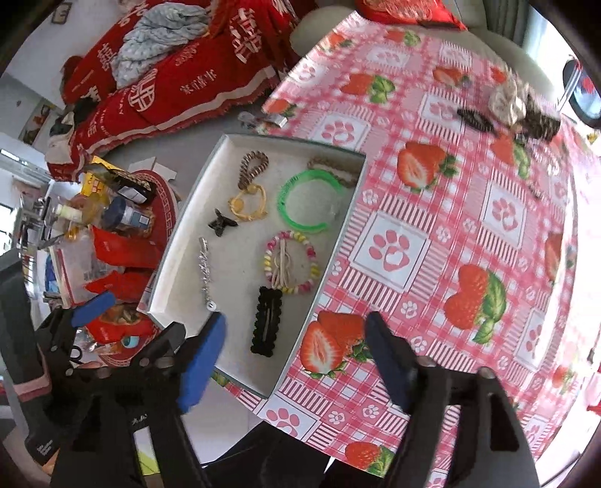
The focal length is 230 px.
From the image, the width of the black hair clip at x=270, y=298 is estimated at 2.8 cm.
As for the silver pin at x=203, y=258 and the pink strawberry-print cloth, the farther away is the silver pin.
